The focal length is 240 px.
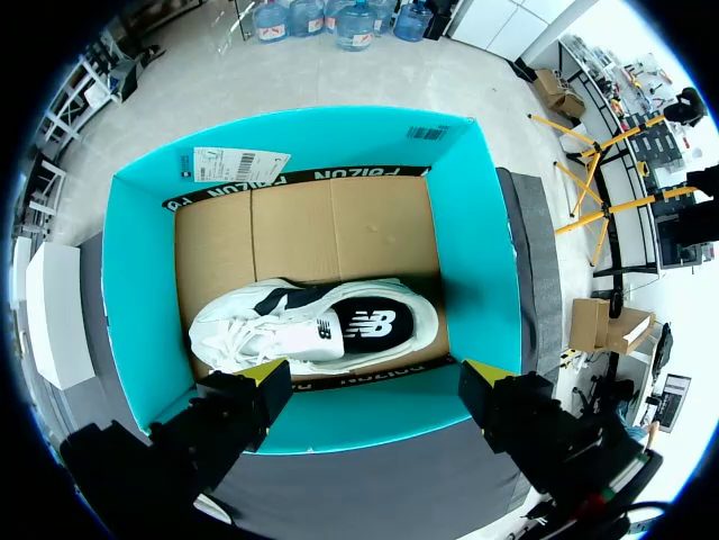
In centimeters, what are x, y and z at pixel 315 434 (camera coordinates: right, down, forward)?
(-5.3, 13.7, 16.7)

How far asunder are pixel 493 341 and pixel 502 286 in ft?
0.203

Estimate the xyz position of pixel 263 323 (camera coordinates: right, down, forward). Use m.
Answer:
(-0.109, 0.045, 0.207)

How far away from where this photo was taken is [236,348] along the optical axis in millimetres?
201

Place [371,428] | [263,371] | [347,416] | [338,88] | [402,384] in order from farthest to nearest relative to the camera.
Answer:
[338,88]
[402,384]
[347,416]
[371,428]
[263,371]

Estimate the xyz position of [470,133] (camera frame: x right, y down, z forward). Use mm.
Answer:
(96, -148, 197)

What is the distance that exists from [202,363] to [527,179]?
2.201ft

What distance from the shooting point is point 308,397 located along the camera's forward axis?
9.63 inches

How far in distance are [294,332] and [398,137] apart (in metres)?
0.223

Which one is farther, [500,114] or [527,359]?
[500,114]

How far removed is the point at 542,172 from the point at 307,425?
202.2 centimetres

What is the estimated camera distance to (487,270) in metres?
0.221

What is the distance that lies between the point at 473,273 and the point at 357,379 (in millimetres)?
195

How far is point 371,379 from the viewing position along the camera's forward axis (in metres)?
0.285

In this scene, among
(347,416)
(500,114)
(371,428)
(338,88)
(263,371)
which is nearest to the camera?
(263,371)

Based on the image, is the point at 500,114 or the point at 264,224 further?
the point at 500,114

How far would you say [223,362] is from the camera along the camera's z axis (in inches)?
8.32

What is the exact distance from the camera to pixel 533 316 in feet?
1.204

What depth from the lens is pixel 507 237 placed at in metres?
0.183

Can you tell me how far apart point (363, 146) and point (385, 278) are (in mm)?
169

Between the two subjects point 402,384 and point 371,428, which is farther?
point 402,384

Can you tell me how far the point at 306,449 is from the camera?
0.145 m

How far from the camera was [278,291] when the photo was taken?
0.245 m
